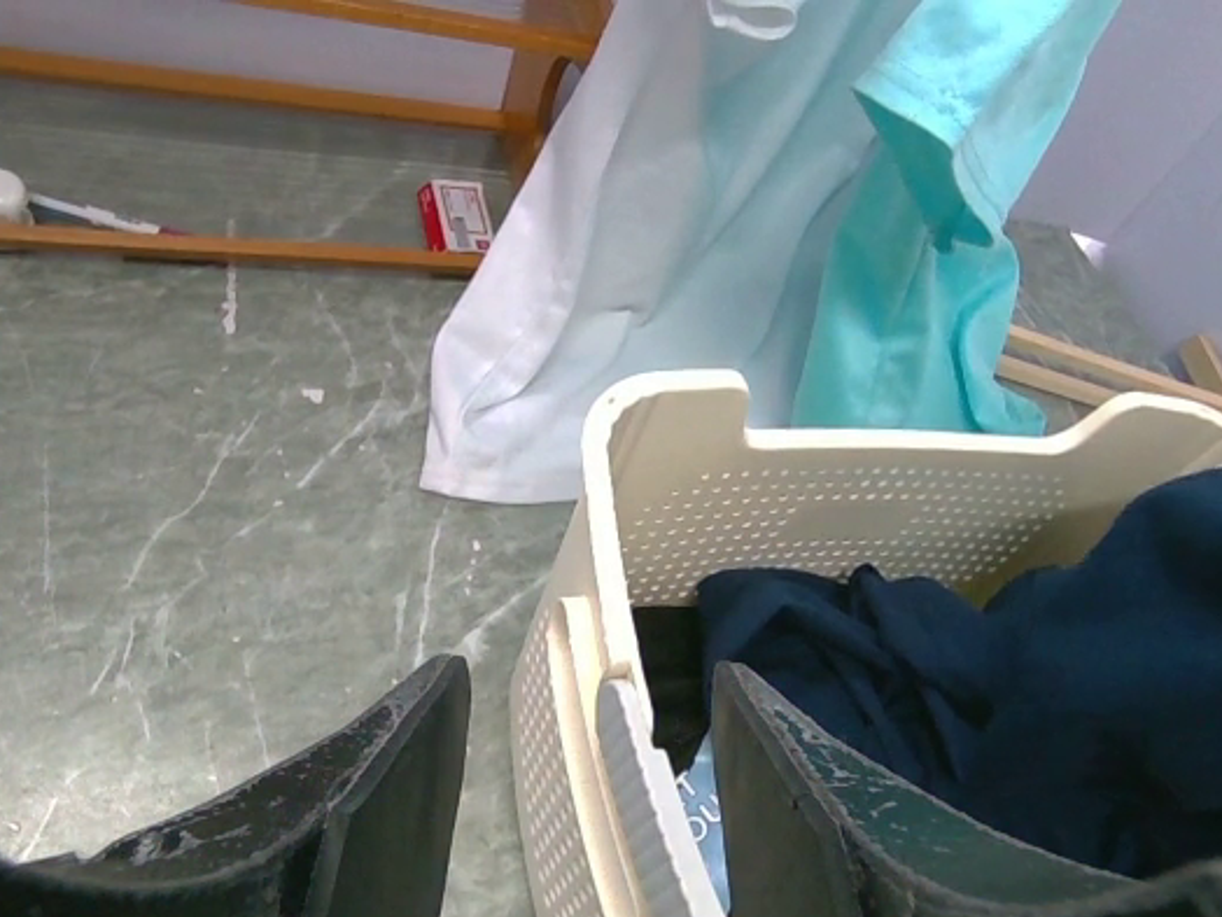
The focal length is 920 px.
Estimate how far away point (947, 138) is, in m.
0.332
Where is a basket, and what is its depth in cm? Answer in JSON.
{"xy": [696, 495], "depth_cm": 40.2}
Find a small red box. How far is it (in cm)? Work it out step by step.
Location: (455, 220)
Endpoints: (423, 217), (488, 217)
Size in pixels = 488 - 423 = 65 px
Physical size ≈ 4.5 cm
Depth = focal length × physical size / size in pixels = 920 × 4.5 / 65 = 63.7 cm
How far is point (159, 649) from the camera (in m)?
0.426
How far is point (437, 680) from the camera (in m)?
0.131
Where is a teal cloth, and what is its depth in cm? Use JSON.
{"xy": [968, 92], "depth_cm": 32.7}
